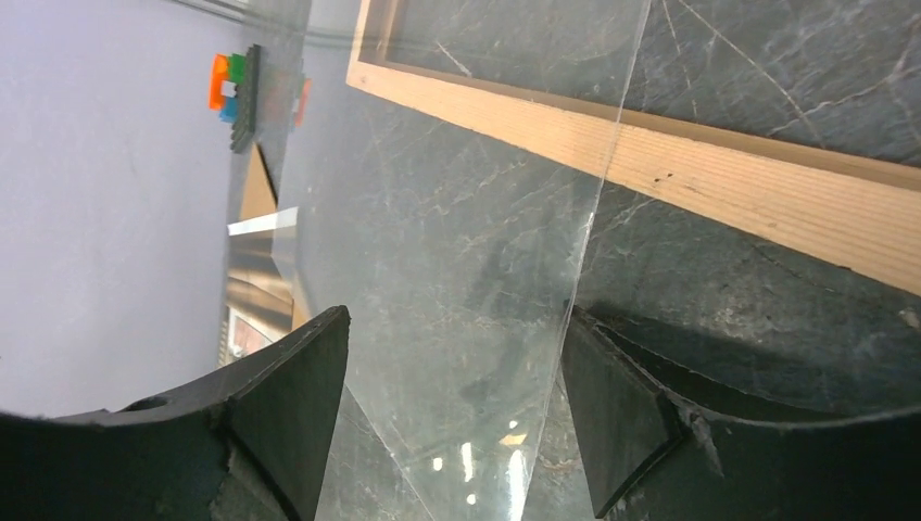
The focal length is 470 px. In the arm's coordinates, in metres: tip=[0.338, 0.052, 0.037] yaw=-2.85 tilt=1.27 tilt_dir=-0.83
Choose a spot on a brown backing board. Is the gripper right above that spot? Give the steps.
Brown backing board: pixel (830, 203)
Where the gripper would land: (530, 316)
Error right in the image ~ 0.095 m
Error up in the image ~ 0.020 m
Image right, in the arm's axes = (cos(yaw), sin(yaw)) = (cos(-2.85), sin(-2.85)) = (-0.958, -0.287)
Image up, in the arm's axes = (-sin(yaw), cos(yaw)) = (0.287, -0.958)
Move = error right * image right + error up * image up = 0.095 * (-0.958, -0.287) + 0.020 * (0.287, -0.958) = (-0.085, -0.046) m
New position = tip + move = (0.338, 0.052) + (-0.085, -0.046) = (0.253, 0.006) m
Length of the move = sqrt((-0.085)**2 + (-0.046)**2) = 0.097 m
Lined up (within 0.02 m)? 0.097 >= 0.02, so no
